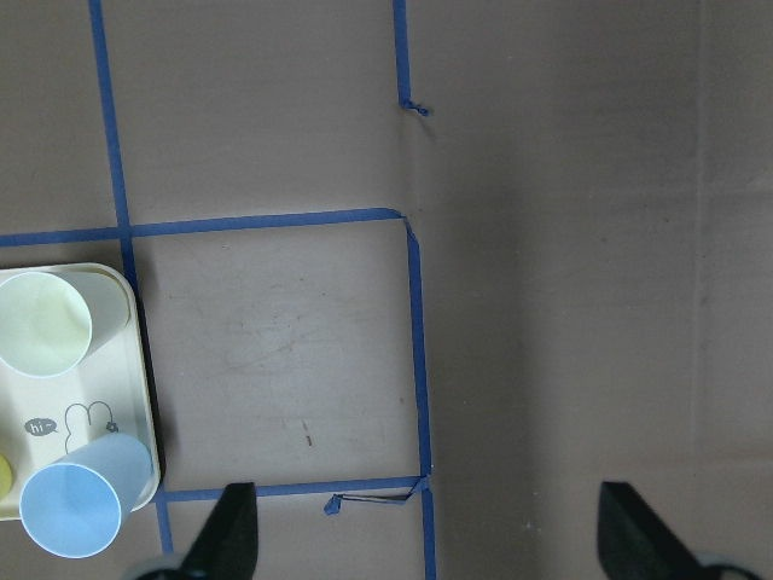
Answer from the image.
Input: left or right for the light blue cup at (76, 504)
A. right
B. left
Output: B.
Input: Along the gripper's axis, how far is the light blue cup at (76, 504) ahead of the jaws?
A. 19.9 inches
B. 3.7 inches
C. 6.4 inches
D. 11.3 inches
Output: D.
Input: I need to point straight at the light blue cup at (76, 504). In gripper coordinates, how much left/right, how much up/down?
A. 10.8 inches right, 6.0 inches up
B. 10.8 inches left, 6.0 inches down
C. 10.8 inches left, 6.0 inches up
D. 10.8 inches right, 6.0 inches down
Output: B.
